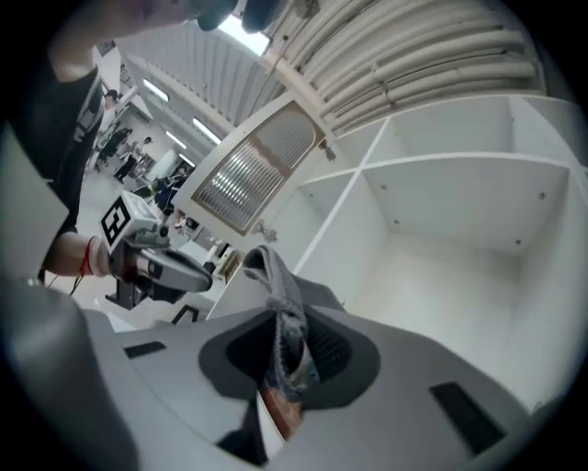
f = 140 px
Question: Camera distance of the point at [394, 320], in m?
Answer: Around 0.262 m.

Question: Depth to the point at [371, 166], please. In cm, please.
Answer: Around 25.3 cm.

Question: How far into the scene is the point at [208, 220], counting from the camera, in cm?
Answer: Around 39.4 cm.

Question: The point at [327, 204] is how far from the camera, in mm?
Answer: Around 509 mm.

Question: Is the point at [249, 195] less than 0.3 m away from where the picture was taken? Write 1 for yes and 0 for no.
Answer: 0

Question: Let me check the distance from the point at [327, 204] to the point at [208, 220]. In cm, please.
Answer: Around 41.9 cm.

